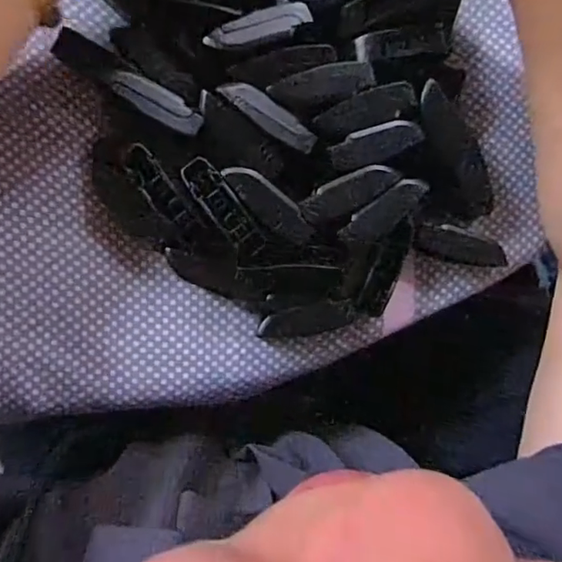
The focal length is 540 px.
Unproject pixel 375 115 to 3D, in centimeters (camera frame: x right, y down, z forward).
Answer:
(4.8, -8.5, 28.1)

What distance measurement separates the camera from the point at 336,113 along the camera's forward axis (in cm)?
27.8

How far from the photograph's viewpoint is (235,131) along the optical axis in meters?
0.274

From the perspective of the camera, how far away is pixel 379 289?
30.1 cm

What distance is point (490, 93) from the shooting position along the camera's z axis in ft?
1.063

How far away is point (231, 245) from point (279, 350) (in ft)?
0.235

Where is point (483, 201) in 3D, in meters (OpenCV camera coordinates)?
(0.114, -0.045, 0.310)

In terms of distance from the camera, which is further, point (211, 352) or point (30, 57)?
point (211, 352)

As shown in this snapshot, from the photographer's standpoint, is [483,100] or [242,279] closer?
[242,279]

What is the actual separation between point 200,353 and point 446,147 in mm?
175

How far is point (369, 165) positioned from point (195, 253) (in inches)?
3.97

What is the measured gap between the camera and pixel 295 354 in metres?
0.313

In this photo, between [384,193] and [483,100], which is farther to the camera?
[483,100]

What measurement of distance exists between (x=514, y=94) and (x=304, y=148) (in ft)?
0.465

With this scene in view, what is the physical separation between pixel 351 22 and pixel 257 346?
0.178m

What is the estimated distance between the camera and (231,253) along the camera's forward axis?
278mm

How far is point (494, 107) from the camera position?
1.064 ft

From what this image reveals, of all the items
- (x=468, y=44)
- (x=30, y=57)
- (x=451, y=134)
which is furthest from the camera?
(x=468, y=44)

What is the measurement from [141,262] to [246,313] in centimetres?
6.5

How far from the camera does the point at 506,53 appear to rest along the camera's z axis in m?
0.325

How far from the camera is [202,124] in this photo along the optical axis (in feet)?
0.891

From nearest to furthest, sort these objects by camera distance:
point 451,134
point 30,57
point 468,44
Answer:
point 30,57 → point 451,134 → point 468,44

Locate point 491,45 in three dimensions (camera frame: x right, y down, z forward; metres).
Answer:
(0.124, -0.139, 0.324)
